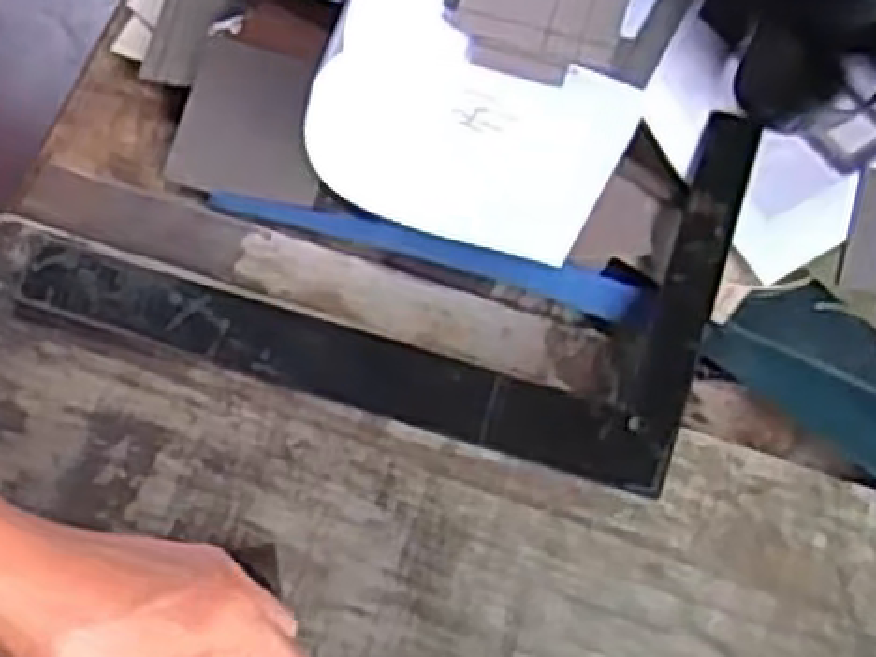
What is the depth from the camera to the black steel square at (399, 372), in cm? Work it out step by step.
Opposite edges: (32, 254), (676, 443)
Actual size across the view ≈ 31.7 cm
Size in the image = √((676 - 32)² + (443 - 254)²) = 671 px
Focal length ≈ 1280 px
Distance from the camera = focal length · actual size / size in the image = 1280 · 31.7 / 671 = 60.5 cm
